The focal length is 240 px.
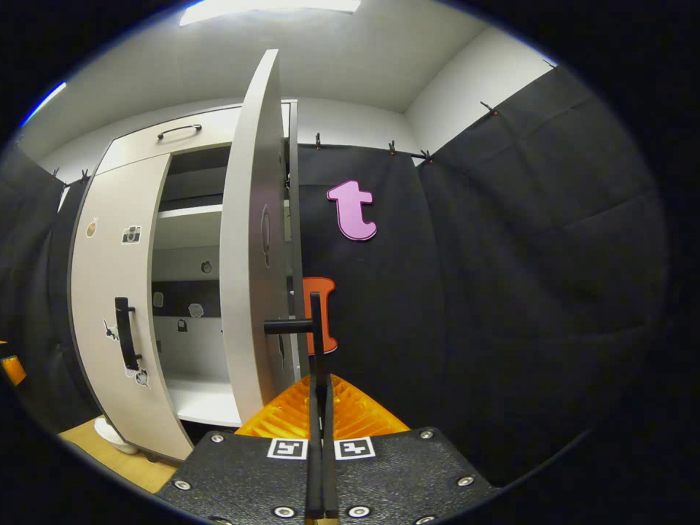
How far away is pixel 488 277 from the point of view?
78.4 centimetres

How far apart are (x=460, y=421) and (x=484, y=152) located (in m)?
1.297

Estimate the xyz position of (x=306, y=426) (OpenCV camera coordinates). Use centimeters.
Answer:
(-1.6, 8.2, 7.8)

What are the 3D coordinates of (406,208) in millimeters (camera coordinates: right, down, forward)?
(280, -298, 1088)

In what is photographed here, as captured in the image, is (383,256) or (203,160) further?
(383,256)

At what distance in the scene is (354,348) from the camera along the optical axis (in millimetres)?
895

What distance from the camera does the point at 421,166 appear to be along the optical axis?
1.201 metres

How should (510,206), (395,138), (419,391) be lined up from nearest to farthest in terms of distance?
1. (510,206)
2. (419,391)
3. (395,138)

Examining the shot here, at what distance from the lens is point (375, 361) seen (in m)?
0.898

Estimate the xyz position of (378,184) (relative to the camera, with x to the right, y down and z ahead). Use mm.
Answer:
(149, -428, 1079)

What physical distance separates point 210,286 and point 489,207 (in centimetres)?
104.2

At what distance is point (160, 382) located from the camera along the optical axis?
0.259 metres

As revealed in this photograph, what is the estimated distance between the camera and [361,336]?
2.990 feet

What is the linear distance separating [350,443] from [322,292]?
2.794ft

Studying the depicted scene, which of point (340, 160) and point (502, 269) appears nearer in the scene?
point (502, 269)

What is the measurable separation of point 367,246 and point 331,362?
22.30 inches

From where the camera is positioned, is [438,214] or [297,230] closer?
[297,230]

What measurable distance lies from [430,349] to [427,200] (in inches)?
33.41

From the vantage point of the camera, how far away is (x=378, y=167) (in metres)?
1.110

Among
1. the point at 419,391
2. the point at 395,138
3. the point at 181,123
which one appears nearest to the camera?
the point at 181,123

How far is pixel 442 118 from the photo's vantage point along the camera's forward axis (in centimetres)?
147.1

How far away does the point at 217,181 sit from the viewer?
0.538 m

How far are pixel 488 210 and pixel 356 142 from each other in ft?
4.654
